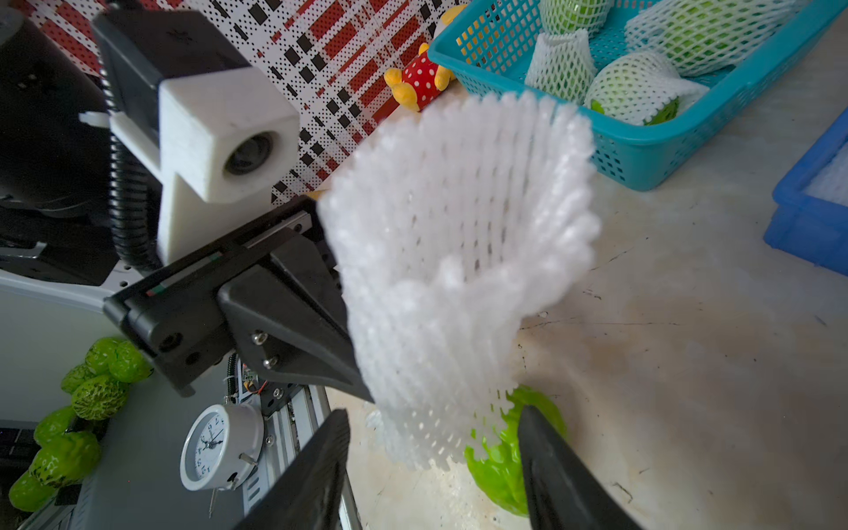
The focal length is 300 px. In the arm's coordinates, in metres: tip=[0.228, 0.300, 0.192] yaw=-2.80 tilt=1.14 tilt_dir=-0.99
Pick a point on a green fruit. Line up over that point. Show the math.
Green fruit: pixel (499, 475)
Going straight down, the gripper lands at: (518, 458)
Offset right in the picture ≈ -0.014 m
Offset up in the picture ≈ -0.008 m
Picture right, in the arm's axes = (cos(yaw), sin(yaw)) = (cos(-2.80), sin(-2.80)) = (-0.942, -0.335)
Picture up, in the arm's axes = (-sin(yaw), cos(yaw)) = (0.335, -0.942)
Move = offset right × picture right + offset up × picture up = -0.014 × (-0.942, -0.335) + (-0.008) × (0.335, -0.942) = (0.011, 0.012) m
Goal = tip + move = (0.228, 0.300) + (0.011, 0.012) = (0.239, 0.312) m
Length of the move = √(0.011² + 0.012²) = 0.016 m
Lined up already (within 0.02 m)? 0.016 < 0.02, so yes
